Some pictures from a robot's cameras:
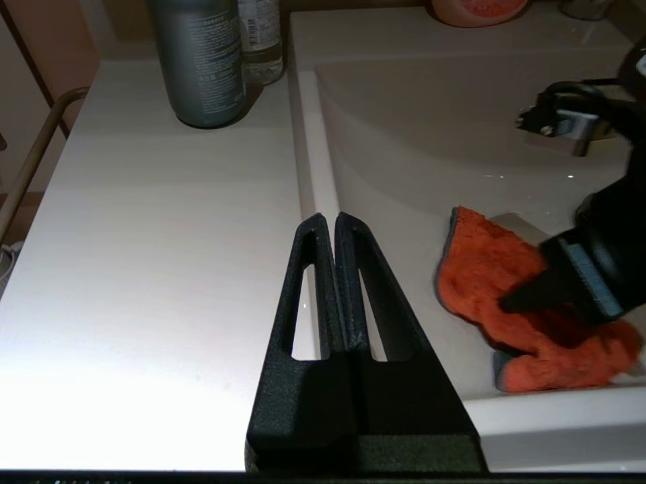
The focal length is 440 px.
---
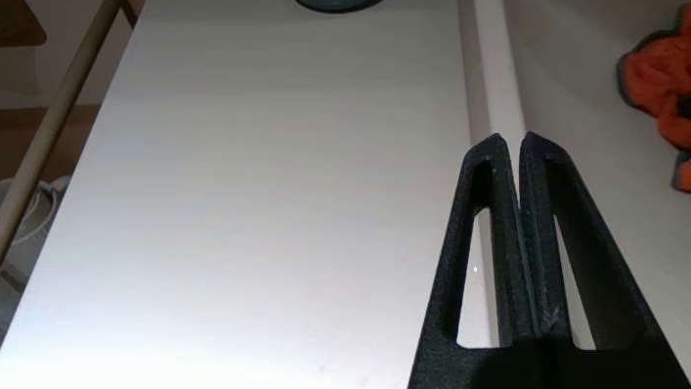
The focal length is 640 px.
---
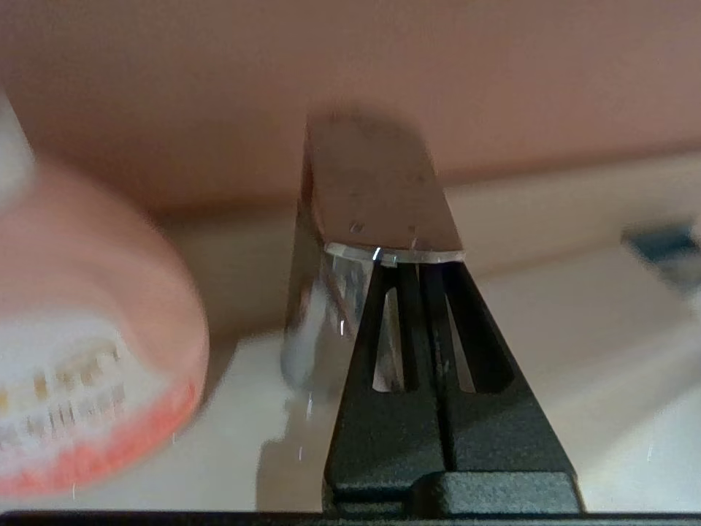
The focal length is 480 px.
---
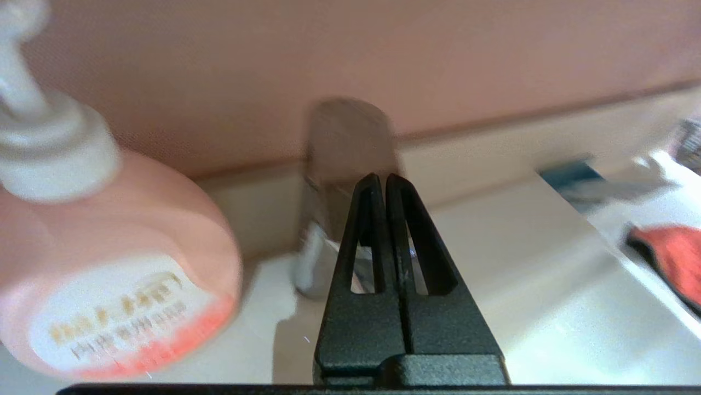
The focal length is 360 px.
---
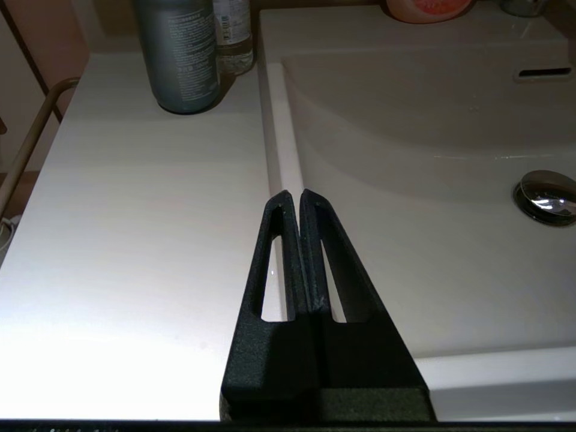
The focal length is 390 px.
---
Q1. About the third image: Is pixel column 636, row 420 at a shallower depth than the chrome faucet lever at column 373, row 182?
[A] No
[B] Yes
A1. [A]

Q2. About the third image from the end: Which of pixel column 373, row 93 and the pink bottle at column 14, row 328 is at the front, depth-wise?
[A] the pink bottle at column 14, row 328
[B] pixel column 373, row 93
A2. [A]

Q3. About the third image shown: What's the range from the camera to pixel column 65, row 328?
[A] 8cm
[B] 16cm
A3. [B]

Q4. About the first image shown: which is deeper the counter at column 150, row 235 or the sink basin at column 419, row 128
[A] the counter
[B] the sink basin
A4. [B]

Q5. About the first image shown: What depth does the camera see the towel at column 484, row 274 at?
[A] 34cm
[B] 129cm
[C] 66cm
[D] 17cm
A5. [A]

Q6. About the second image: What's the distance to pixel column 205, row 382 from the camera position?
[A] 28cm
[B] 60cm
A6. [A]

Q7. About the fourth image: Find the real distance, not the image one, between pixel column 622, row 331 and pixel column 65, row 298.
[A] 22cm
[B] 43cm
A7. [B]

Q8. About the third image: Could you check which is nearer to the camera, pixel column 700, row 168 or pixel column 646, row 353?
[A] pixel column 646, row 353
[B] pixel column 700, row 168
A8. [A]

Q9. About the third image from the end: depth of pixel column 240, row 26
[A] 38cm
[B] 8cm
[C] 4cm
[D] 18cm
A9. [D]

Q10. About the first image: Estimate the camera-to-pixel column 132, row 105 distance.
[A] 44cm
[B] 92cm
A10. [A]

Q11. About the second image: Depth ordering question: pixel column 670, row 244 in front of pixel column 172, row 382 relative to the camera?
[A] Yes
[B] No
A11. [B]

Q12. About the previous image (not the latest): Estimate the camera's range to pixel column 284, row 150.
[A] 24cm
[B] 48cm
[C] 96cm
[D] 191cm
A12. [A]

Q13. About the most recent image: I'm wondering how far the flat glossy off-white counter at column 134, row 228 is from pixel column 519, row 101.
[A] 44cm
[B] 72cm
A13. [A]

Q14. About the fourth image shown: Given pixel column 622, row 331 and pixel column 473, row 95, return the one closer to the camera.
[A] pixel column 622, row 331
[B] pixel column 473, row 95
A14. [B]

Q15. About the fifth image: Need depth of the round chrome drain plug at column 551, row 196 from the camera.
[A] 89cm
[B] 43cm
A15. [B]

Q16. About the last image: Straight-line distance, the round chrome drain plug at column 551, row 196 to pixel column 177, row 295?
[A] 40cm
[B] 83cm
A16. [A]

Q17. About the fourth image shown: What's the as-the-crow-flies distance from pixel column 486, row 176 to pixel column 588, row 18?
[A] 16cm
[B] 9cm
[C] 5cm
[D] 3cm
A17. [A]

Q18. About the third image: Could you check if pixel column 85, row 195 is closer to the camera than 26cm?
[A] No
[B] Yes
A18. [B]

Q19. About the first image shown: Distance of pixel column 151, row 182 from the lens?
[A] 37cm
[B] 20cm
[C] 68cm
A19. [A]

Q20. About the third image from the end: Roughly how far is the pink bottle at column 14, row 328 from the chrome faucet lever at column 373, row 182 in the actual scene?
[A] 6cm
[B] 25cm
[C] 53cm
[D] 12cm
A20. [D]

